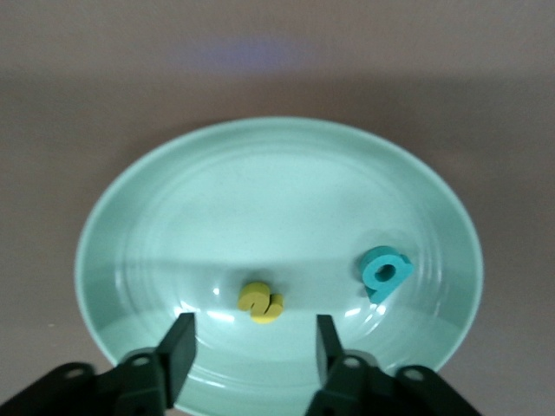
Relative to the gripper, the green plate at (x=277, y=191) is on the right.
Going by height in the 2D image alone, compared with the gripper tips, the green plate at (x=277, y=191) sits higher.
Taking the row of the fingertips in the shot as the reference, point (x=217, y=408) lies below it.
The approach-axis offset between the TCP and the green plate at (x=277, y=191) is 0.6 cm.
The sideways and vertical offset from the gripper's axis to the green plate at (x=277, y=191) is 1.0 cm to the right and 6.8 cm up.
